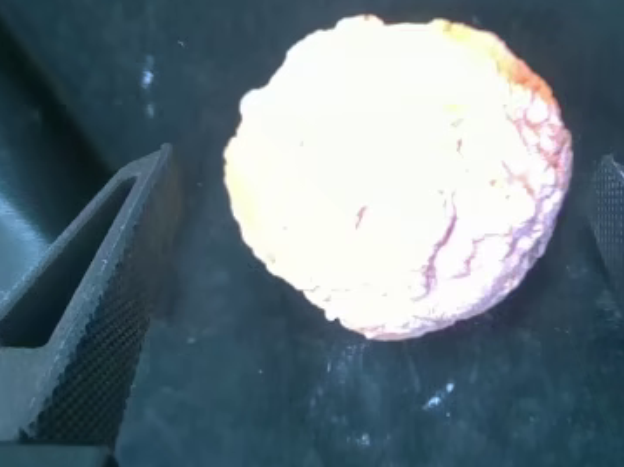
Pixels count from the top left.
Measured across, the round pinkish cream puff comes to 7cm.
